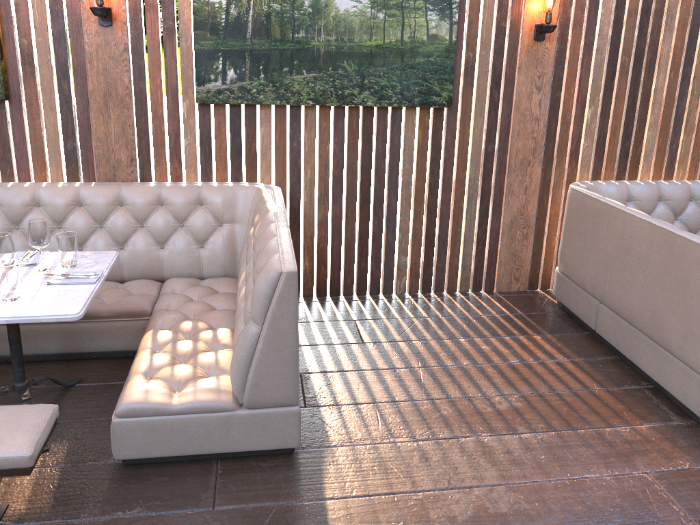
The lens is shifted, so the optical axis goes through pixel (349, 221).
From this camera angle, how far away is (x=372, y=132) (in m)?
4.04

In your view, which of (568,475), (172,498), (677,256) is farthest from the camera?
(677,256)

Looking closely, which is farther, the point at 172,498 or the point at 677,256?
the point at 677,256

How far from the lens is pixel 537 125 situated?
4191mm

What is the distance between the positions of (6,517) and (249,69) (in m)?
2.61

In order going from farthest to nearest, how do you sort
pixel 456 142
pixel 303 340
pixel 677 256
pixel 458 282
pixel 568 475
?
1. pixel 458 282
2. pixel 456 142
3. pixel 303 340
4. pixel 677 256
5. pixel 568 475

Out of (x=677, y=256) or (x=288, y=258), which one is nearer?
(x=288, y=258)

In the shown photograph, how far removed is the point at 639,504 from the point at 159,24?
351 centimetres

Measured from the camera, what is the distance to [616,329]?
11.6ft

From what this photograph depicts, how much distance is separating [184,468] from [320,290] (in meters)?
1.92

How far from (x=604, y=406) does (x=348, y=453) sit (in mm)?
1361

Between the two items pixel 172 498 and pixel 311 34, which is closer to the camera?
pixel 172 498

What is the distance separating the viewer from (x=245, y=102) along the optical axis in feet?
12.4

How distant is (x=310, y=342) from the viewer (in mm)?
3626

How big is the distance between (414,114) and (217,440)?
8.01ft

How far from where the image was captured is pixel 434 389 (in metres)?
3.16

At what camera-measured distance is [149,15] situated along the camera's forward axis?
3.64m

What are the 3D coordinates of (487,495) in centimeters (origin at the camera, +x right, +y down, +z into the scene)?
(55, 109, 241)

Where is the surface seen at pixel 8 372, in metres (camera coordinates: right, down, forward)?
(-1.80, 0.80, 3.20)

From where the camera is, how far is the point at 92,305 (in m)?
3.31

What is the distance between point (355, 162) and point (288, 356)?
1894mm

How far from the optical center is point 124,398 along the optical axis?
2455 millimetres

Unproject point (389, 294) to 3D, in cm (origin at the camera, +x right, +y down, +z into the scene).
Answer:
(29, 53, 438)
